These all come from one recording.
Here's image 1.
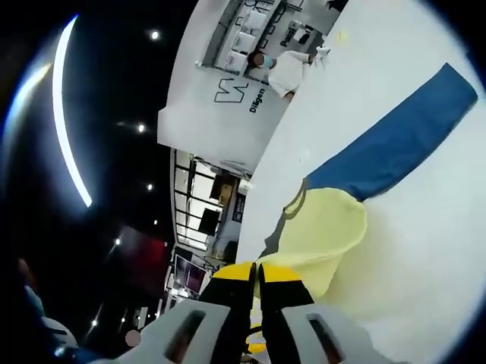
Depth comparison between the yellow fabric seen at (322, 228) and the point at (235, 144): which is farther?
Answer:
the point at (235, 144)
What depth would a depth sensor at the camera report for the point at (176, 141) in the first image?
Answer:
roughly 2.82 m
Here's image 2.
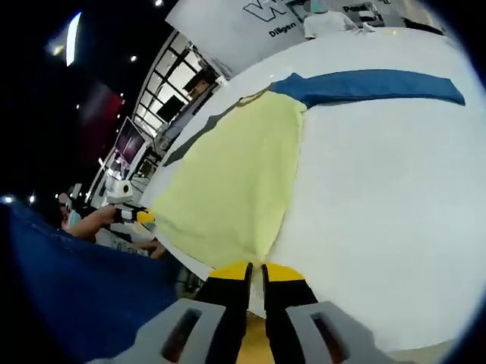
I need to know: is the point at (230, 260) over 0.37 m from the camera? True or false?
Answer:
false
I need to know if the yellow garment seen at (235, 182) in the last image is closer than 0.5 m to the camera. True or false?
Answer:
true
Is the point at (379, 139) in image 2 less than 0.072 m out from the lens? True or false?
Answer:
false
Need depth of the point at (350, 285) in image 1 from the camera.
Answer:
roughly 0.17 m
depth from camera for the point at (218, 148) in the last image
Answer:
roughly 0.34 m
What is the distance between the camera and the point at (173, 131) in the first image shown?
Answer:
roughly 2.71 m
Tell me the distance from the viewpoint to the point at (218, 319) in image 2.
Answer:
roughly 0.04 m
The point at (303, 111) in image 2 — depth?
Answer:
roughly 0.23 m
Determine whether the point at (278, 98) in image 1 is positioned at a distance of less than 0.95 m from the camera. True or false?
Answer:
false
